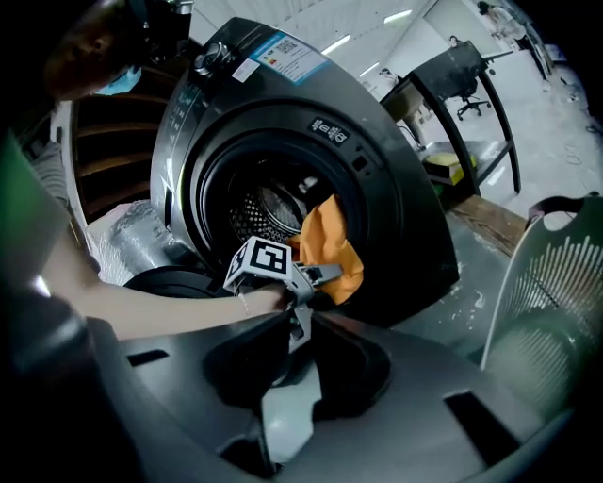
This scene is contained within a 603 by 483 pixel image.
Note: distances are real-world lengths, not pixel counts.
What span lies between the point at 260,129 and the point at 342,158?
0.441 feet

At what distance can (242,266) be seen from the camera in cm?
16.8

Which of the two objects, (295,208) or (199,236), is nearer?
(199,236)

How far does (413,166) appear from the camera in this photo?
0.171 m

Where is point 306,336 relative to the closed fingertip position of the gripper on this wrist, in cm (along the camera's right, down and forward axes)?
(1.0, 7.2, 5.8)

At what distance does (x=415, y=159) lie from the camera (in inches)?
6.52

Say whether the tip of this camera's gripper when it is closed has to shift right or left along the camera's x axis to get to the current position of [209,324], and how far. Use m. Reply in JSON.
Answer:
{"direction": "left", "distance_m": 0.096}

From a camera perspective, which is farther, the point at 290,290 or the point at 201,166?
the point at 201,166

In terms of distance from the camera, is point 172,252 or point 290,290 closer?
point 290,290

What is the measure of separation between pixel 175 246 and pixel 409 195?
0.751 metres

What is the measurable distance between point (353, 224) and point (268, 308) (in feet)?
0.648

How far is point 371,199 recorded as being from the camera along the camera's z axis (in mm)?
212

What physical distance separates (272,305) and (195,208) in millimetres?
292

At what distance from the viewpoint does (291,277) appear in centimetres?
18.4

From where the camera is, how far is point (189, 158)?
0.680 ft

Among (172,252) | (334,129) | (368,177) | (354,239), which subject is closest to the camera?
(334,129)

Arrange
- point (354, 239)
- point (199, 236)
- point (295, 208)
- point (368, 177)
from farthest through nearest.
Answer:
point (295, 208), point (199, 236), point (354, 239), point (368, 177)

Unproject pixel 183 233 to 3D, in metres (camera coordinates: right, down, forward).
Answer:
(-0.353, -0.023, 0.335)

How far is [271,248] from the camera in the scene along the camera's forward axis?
0.676 ft

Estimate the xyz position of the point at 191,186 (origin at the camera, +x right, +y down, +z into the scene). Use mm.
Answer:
(-248, -121, 250)

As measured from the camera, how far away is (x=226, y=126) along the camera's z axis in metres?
0.177

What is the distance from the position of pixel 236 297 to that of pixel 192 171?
0.884ft

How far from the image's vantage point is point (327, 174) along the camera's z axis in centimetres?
20.9

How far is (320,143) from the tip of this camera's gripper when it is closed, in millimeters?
212

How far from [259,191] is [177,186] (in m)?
0.464

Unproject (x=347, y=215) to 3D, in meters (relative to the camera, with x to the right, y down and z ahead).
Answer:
(0.076, -0.046, 0.244)

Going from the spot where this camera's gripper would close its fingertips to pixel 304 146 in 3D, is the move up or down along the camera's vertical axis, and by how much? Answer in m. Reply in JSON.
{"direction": "up", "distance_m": 0.195}
